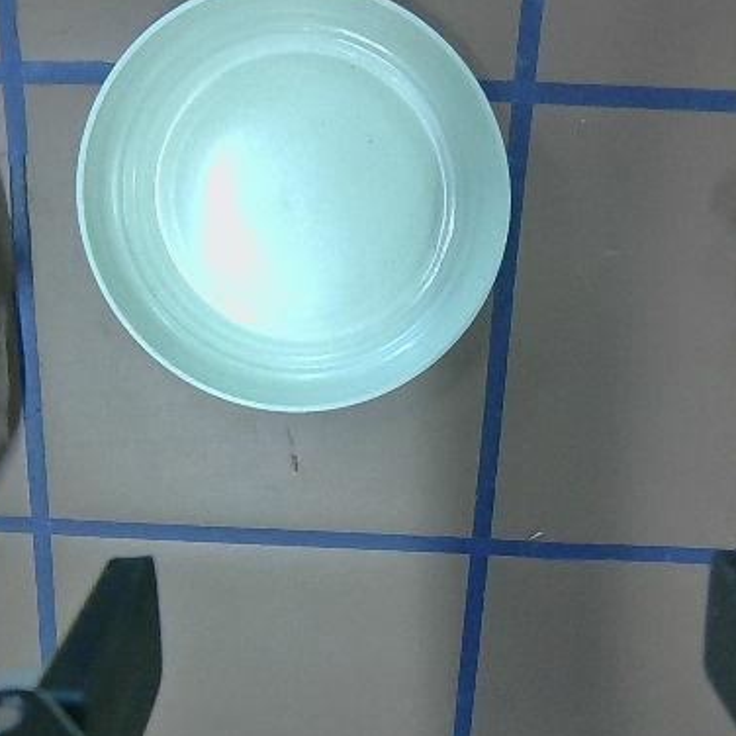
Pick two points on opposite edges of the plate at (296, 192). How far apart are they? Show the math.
Real size ≈ 19.5 cm
Edge pixels: (77, 193), (507, 193)
Size in the image = 507 - 77 = 430 px
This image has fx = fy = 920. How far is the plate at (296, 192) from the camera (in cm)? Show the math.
Distance = focal length * real size / size in the image = 920 * 19.5 / 430 = 41.7 cm
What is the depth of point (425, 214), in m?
0.43
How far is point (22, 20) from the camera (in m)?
0.42
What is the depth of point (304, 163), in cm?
42.9
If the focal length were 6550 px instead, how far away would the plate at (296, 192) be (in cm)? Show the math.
Distance = focal length * real size / size in the image = 6550 * 19.5 / 430 = 297.0 cm
